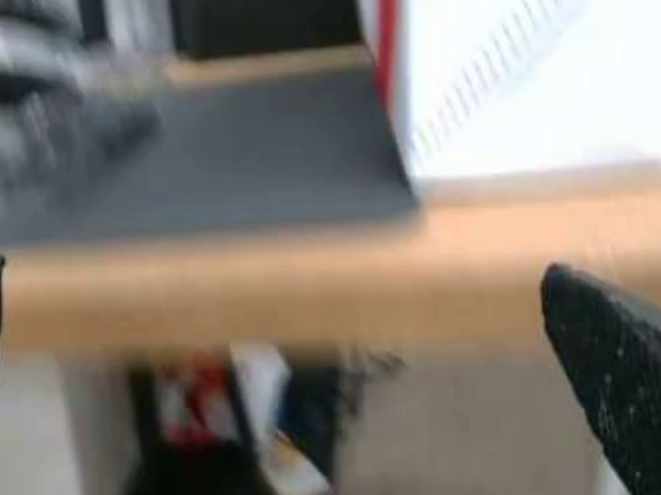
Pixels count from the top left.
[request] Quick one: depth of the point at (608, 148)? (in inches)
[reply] 11.3
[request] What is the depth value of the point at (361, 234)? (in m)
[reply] 0.269
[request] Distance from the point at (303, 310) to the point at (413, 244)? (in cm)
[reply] 4.9
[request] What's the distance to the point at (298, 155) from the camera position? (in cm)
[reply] 37.7
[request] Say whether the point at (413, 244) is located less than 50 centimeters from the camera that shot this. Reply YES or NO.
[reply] YES
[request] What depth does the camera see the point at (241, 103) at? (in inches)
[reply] 21.1
